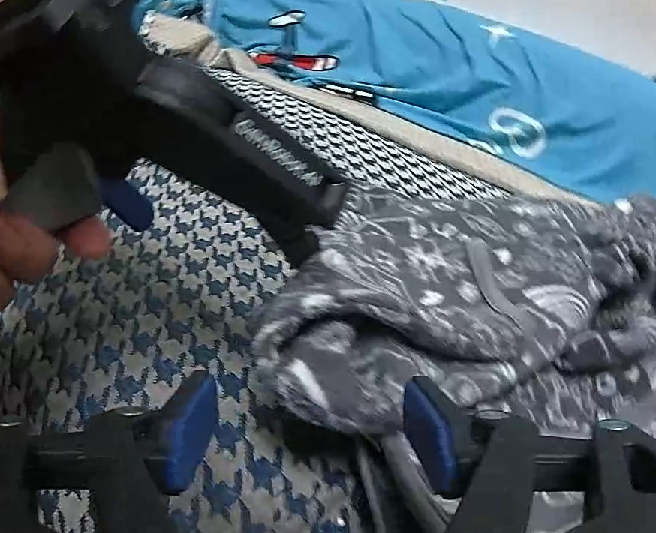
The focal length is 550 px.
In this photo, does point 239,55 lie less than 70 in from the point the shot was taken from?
yes

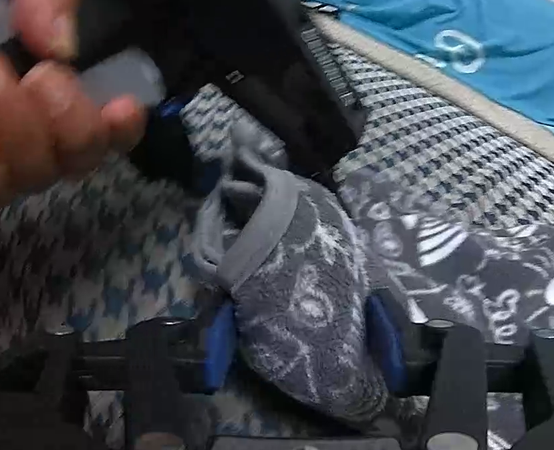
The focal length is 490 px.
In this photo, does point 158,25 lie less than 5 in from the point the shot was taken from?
no

